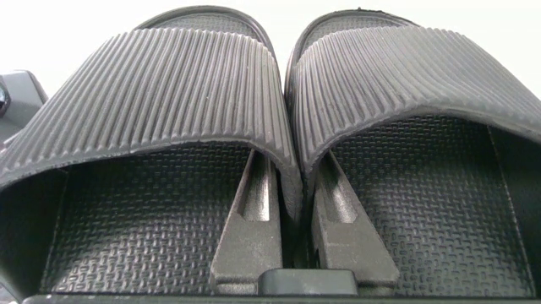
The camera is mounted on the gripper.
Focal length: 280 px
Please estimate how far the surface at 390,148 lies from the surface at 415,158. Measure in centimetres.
1.4 cm.
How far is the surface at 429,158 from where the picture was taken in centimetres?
12.3 cm.
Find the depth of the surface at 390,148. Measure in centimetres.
12.1 cm.
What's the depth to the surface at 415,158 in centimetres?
12.3 cm.
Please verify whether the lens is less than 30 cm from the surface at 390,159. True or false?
True.
